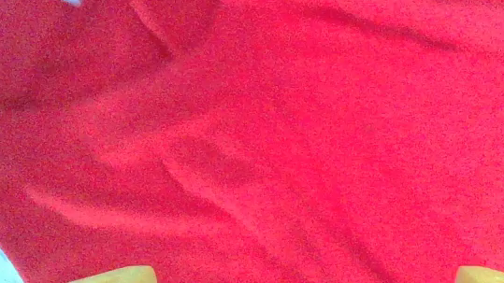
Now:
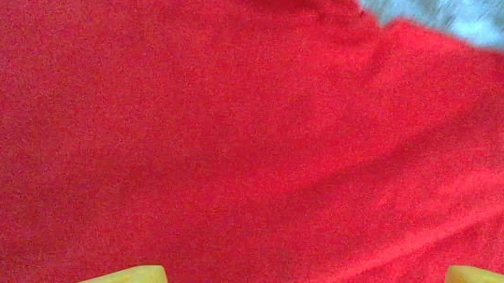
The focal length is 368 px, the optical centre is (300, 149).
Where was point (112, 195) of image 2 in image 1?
[397, 32]
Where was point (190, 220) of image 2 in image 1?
[430, 66]
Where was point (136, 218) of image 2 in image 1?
[406, 50]
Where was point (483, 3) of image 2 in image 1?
out of view
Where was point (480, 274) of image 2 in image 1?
on the gripper
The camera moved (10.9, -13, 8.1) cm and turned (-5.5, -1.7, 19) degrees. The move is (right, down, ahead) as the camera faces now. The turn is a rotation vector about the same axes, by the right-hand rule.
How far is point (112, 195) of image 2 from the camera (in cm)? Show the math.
Match in image 1: (397, 32)
Lens distortion: small
Without the rotation = (397, 32) rotated by (5.5, 1.7, -19) degrees = (361, -37)
Disparity in x = 361 - 112 = 249 px
Pixels from centre = 361 - 300 = 61 px
Depth = (focal length * move right - pixels from centre * move ahead) / disparity = (368 * 10.9 - 61 * 8.1) / 249 = (4011.2 - 494.1) / 249 = 3517.1 / 249 = 14.1 cm
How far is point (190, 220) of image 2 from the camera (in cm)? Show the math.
Match in image 1: (430, 66)
Lens distortion: small
Without the rotation = (430, 66) rotated by (5.5, 1.7, -19) degrees = (405, -14)
Disparity in y = -14 - 220 = -234 px
Pixels from centre = -14 - 149 = -163 px
Depth = (focal length * move down - pixels from centre * move ahead) / disparity = (368 * (-13) - (-163) * 8.1) / (-234) = (-4784 - (-1320.3)) / (-234) = -3463.7 / (-234) = 14.8 cm
